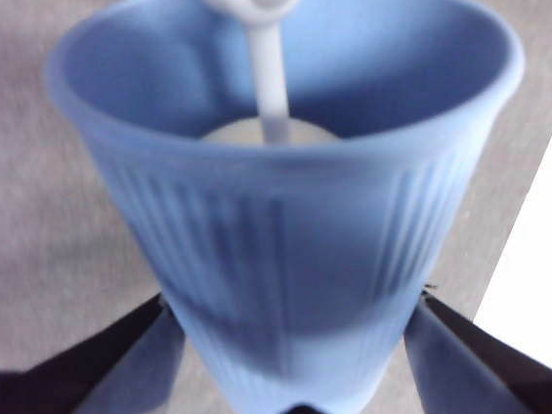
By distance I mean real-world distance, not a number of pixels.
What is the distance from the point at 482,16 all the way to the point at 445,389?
0.08 metres

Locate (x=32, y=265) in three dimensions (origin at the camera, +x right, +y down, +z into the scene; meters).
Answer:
(-0.105, 0.025, 0.197)

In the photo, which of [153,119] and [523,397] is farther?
[153,119]

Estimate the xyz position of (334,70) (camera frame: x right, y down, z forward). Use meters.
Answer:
(0.016, -0.036, 0.117)

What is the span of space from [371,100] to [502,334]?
2.362 feet

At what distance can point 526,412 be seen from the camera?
0.07m

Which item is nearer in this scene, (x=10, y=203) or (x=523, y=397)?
(x=523, y=397)

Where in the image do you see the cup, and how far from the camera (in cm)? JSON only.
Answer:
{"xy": [269, 131], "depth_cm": 10.3}

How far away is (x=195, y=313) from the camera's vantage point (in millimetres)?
89

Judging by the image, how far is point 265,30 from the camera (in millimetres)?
87

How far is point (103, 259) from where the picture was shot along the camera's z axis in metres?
0.22

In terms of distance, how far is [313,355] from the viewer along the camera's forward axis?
9.1cm

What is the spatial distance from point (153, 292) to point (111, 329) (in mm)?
157

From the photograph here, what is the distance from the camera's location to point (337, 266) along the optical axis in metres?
0.07

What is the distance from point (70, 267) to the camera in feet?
0.69

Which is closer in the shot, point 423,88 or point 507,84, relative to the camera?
point 507,84

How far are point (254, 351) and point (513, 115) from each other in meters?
0.49

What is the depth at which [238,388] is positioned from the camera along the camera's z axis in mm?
109
